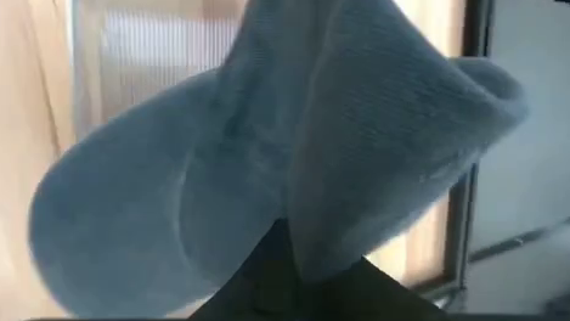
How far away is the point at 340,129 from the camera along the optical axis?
0.275ft

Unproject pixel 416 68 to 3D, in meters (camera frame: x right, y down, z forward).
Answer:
(0.026, -0.018, 0.080)

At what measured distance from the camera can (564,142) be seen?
2.292 metres

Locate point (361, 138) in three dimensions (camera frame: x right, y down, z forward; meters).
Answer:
(0.016, -0.005, 0.082)

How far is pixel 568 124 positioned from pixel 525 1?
2.676 feet

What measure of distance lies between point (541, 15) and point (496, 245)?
118.6cm

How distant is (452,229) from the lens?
48.7 cm

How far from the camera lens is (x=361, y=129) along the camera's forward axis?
0.082 m

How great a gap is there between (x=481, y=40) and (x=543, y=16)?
1.915 meters

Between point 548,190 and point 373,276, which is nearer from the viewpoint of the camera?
point 373,276

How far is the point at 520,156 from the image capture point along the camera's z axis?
2130 mm

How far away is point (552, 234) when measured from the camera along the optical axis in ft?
8.108

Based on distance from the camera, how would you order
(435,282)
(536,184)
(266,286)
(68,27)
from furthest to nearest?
(536,184)
(435,282)
(68,27)
(266,286)

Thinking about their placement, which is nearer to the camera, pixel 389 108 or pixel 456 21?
pixel 389 108

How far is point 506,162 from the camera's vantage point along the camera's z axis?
208.0cm

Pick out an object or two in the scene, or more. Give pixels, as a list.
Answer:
- grey hat (276, 131)

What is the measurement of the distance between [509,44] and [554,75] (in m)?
0.428

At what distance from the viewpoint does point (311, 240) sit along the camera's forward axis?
87mm
